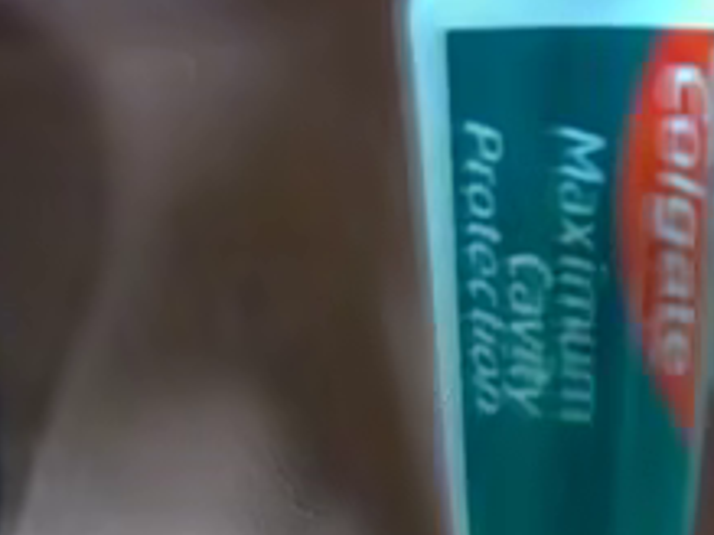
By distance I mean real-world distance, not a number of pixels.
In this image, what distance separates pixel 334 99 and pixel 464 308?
0.120 m

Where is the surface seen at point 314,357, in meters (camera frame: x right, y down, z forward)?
(-0.006, 0.015, 0.176)

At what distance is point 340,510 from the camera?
0.562ft

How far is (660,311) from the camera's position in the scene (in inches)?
2.57

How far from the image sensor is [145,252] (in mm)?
178

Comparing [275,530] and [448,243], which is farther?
[275,530]

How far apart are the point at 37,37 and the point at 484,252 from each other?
134 millimetres

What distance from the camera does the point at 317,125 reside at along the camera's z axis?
18.3 cm

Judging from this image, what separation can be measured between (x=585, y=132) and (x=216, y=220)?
12.1 centimetres

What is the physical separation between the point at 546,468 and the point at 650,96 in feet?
0.080

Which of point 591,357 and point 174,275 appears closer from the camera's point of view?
point 591,357

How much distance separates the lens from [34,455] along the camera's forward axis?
0.171 metres

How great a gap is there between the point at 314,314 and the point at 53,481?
0.155 ft

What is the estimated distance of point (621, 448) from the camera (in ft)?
0.218

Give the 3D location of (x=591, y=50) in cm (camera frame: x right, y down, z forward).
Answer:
(1.4, -1.3, 6.3)

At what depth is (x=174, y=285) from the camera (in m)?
0.177

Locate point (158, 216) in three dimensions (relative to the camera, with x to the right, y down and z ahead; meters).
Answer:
(-0.030, -0.008, 0.179)

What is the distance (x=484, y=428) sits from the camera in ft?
0.226

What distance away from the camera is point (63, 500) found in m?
0.169

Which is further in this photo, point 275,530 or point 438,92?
point 275,530
